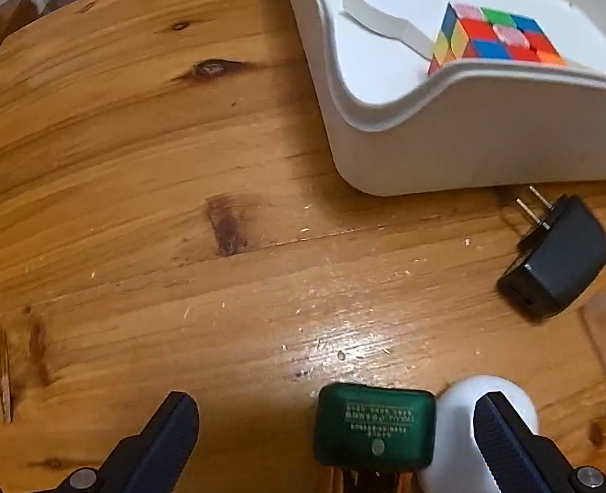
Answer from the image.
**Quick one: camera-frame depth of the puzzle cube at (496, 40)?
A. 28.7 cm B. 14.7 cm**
B

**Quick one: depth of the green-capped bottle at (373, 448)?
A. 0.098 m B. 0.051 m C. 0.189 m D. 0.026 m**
A

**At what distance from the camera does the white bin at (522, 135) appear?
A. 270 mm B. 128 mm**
B

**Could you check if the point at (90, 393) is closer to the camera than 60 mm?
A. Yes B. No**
B

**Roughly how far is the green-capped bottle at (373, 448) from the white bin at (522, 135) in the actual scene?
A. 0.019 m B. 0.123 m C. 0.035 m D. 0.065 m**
B

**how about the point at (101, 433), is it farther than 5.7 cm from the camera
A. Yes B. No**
A

